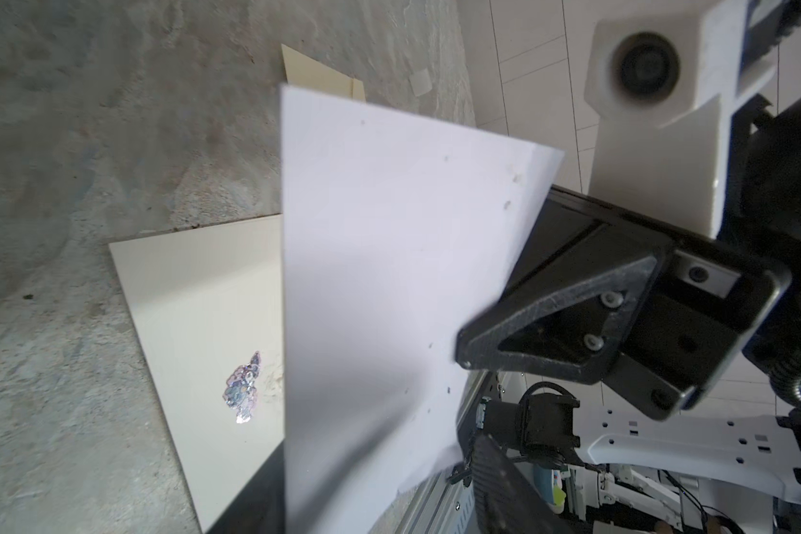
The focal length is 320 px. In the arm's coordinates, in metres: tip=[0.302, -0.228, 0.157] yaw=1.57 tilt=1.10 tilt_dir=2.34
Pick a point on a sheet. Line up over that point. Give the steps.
Sheet: pixel (414, 198)
Going straight down, the gripper lands at: (166, 397)
Error right in the picture: about -0.028 m (measured parallel to the ground, though from here the point appears right of the landing spot)
Error up in the picture: about 0.057 m
Picture right, in the arm's axes = (cos(yaw), sin(yaw)) = (cos(1.57), sin(1.57)) = (0.001, 1.000)
Picture up, in the arm's axes = (-sin(yaw), cos(yaw)) = (-1.000, 0.001)
Move = error right * picture right + error up * picture up = -0.028 * (0.001, 1.000) + 0.057 * (-1.000, 0.001) = (-0.057, -0.028) m
New position = tip + move = (0.302, -0.228) + (-0.057, -0.028) = (0.245, -0.256) m
Distance to move = sqrt((-0.057)^2 + (-0.028)^2) = 0.064 m
Lined up before the move (within 0.02 m)? 0.064 >= 0.02, so no
